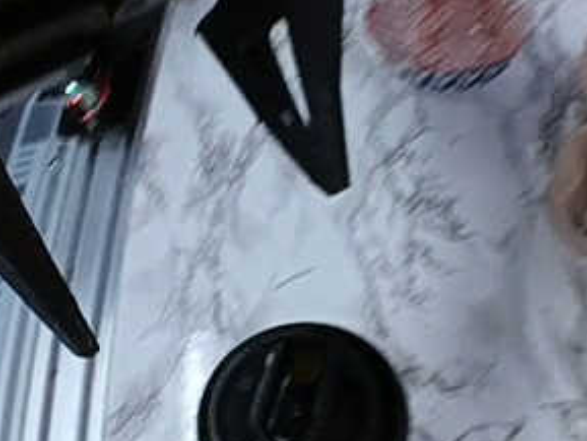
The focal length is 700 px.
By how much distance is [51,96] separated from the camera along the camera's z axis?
59.4 cm

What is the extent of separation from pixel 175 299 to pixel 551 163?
0.890 feet

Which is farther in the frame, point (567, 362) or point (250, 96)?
point (567, 362)

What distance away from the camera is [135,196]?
51.1 centimetres

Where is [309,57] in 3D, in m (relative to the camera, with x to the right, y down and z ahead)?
(0.004, -0.048, 0.205)

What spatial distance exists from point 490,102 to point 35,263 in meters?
0.411

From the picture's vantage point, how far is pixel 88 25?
0.180 m

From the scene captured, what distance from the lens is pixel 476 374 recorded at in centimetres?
38.8

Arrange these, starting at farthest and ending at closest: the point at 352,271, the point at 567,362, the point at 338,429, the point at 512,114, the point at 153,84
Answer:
the point at 153,84 → the point at 512,114 → the point at 352,271 → the point at 567,362 → the point at 338,429

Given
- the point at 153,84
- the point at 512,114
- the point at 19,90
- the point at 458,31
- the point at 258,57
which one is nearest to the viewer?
the point at 19,90

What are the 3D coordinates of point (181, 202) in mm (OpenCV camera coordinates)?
(-80, -13, 500)

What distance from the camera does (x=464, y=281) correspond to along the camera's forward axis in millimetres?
424

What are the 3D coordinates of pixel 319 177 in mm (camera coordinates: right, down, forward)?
(9, -14, 230)

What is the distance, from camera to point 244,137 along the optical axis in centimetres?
52.3

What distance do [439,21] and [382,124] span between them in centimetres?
10.2

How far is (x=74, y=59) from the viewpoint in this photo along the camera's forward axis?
187 mm

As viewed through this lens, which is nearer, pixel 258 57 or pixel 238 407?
pixel 258 57

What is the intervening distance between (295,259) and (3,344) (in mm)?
217

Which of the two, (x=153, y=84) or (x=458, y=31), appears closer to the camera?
(x=458, y=31)

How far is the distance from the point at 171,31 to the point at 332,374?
428 millimetres

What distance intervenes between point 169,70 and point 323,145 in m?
0.396

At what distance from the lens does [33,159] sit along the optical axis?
0.557 m

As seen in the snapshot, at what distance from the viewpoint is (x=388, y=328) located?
416mm
